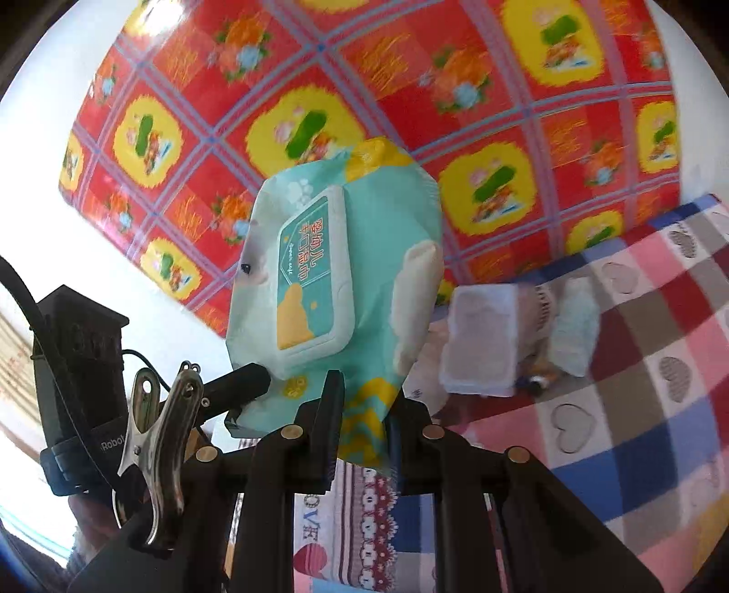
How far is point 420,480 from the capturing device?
0.065 m

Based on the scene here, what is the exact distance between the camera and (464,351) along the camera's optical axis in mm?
288

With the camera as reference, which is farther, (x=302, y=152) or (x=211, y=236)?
(x=211, y=236)

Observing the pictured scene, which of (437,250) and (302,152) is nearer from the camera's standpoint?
(437,250)

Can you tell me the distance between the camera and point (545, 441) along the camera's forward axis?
23.1 cm

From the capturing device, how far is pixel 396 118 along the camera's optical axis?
0.228 meters

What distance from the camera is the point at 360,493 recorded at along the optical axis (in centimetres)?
32.6

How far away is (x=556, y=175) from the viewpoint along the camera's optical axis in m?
0.249

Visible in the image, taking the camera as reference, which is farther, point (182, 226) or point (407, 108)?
point (182, 226)

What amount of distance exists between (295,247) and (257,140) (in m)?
0.190

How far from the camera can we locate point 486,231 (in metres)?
0.320

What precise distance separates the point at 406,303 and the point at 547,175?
293 millimetres

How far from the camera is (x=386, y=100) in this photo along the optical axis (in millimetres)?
214

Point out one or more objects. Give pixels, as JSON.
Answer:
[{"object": "white wall", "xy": [41, 151]}]

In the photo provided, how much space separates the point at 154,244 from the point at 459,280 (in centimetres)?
46.8

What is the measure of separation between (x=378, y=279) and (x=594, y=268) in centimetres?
36.5

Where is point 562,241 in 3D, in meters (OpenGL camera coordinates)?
(0.279, 0.094, -0.316)

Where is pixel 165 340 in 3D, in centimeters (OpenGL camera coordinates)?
(-49.3, -8.1, -56.3)
